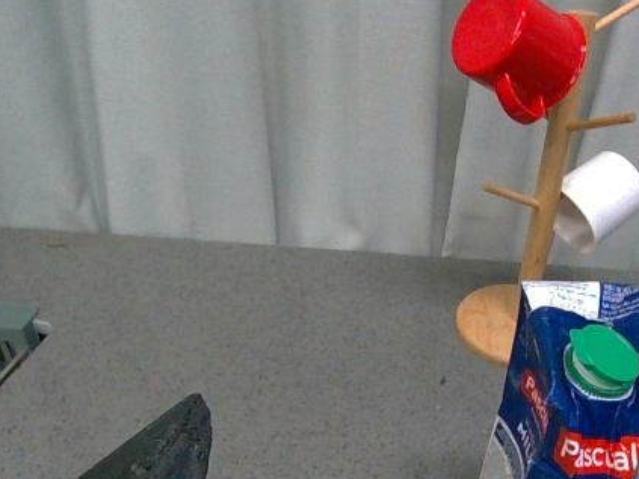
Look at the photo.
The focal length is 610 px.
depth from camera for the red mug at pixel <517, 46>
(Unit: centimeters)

39.0 centimeters

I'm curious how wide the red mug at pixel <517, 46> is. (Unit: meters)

0.066 meters

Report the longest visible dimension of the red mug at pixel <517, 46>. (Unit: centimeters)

9.3 centimeters

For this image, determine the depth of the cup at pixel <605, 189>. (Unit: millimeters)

513 millimeters

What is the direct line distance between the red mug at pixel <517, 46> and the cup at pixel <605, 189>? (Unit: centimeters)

17.2 centimeters

